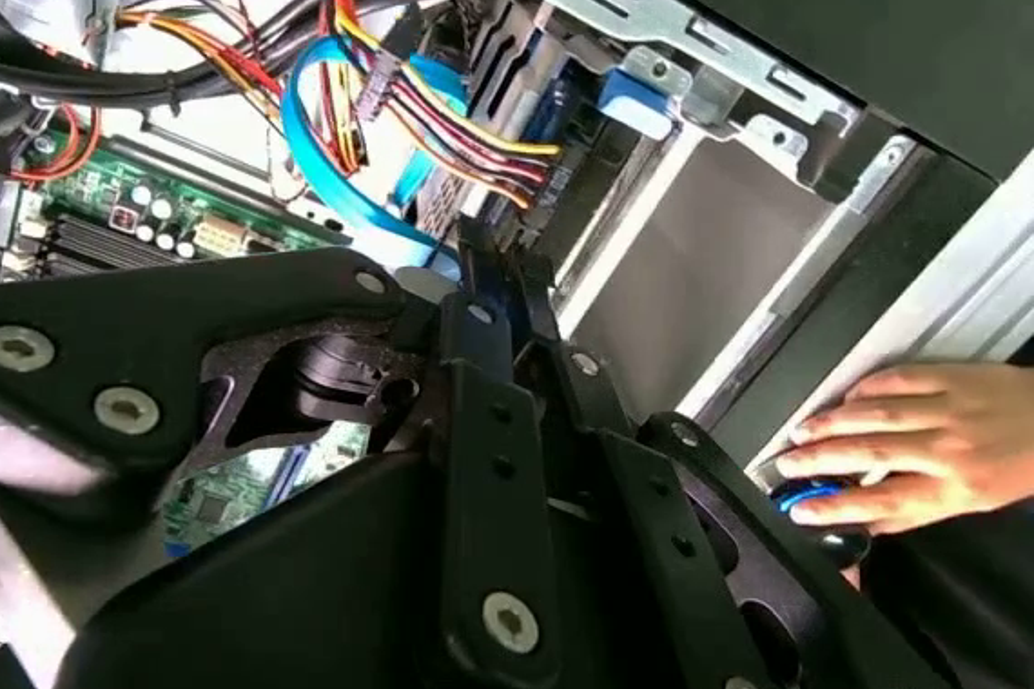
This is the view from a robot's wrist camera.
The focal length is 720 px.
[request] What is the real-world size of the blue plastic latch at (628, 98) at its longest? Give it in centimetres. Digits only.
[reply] 1.7
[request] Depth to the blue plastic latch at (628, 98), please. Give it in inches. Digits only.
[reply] 6.4
